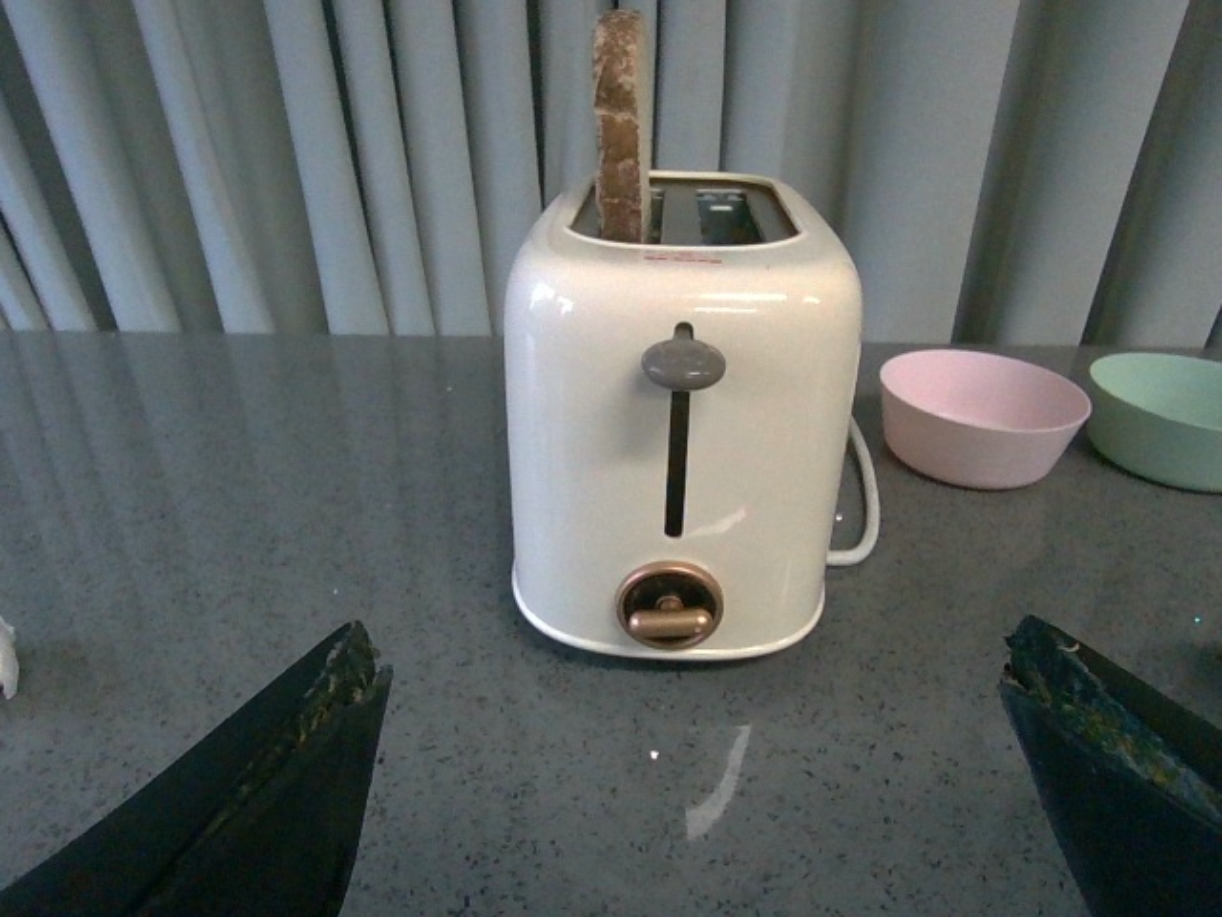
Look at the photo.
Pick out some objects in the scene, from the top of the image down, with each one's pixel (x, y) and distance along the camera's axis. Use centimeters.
bread slice: [623, 65], 27.8 cm
white toaster: [678, 404], 23.9 cm
green bowl: [1158, 417], 42.2 cm
pink bowl: [944, 428], 41.6 cm

